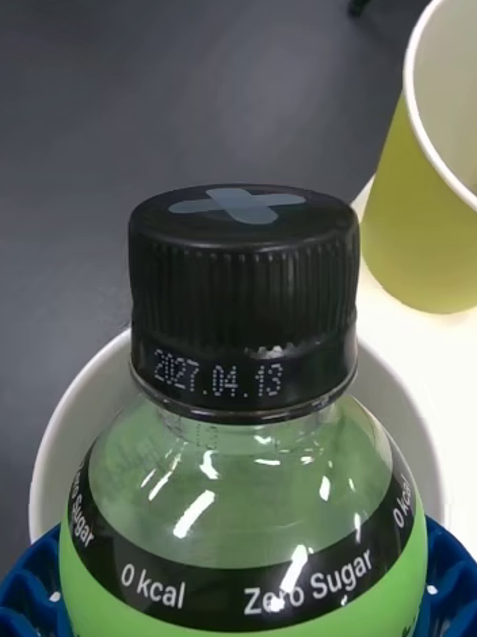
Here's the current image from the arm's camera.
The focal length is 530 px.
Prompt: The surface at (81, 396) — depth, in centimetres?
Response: 27.7 centimetres.

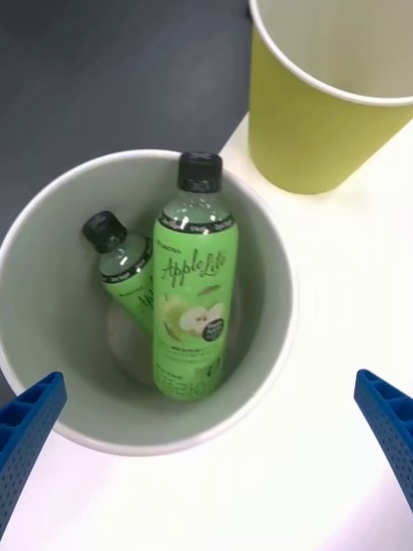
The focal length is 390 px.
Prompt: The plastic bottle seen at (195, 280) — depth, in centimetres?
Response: 28.0 centimetres.

